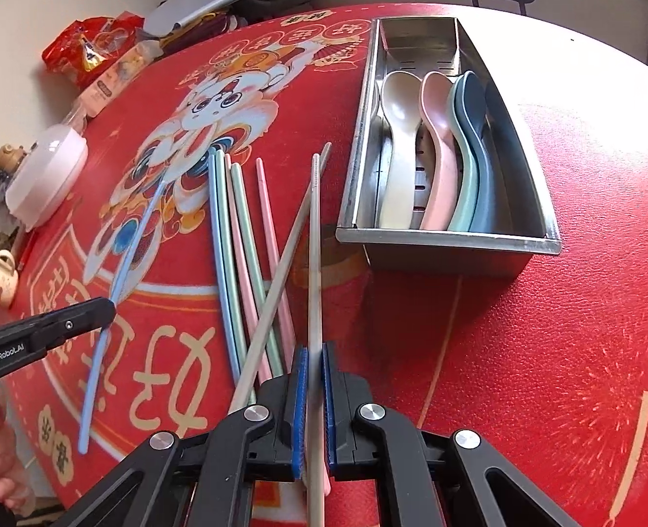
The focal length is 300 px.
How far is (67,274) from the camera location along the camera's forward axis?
10.29 inches

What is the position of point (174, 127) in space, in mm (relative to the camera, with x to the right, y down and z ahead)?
(-184, -173, 317)

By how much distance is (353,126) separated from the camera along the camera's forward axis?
21.7 centimetres

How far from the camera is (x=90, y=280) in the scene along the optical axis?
0.775 feet

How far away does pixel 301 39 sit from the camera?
345mm

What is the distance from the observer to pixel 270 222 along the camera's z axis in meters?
0.189

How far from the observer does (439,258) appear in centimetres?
13.2

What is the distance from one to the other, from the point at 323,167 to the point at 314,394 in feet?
0.481

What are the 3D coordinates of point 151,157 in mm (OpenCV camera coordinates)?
(-202, -130, 301)

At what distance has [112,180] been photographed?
317 mm

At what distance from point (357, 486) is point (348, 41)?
1.398 ft

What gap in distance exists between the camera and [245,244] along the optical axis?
18.4 cm

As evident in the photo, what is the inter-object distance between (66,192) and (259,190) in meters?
0.436

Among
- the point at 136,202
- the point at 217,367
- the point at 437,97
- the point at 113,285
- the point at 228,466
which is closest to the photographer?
the point at 228,466

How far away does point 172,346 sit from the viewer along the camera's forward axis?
0.566ft

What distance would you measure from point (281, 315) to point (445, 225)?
0.095m

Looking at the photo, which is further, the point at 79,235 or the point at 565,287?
the point at 79,235

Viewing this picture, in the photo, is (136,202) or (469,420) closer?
(469,420)

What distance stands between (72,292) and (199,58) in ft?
1.577

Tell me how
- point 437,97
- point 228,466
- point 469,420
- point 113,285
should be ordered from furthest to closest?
point 113,285 > point 437,97 > point 469,420 > point 228,466

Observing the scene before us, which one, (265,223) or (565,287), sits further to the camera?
(265,223)

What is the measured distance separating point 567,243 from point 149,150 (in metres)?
0.420

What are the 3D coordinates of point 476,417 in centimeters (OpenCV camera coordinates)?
(7.0, 6.8, 11.1)
